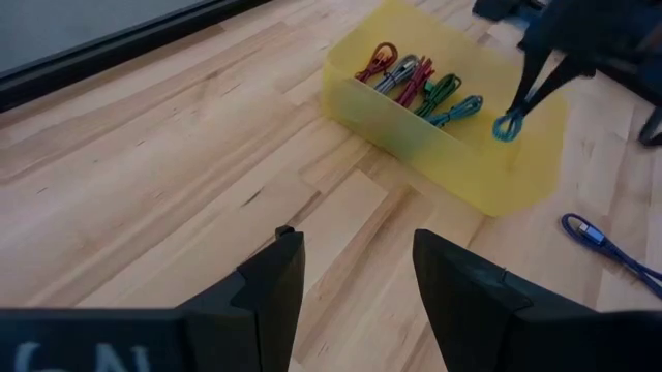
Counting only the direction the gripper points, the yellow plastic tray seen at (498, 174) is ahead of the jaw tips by 0.198 m.
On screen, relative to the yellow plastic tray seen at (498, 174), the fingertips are lower.
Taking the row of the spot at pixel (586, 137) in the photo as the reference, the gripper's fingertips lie below it.
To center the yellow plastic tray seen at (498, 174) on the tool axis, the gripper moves 0.140 m to the right and 0.036 m down.
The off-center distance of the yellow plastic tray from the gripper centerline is 0.140 m to the right.
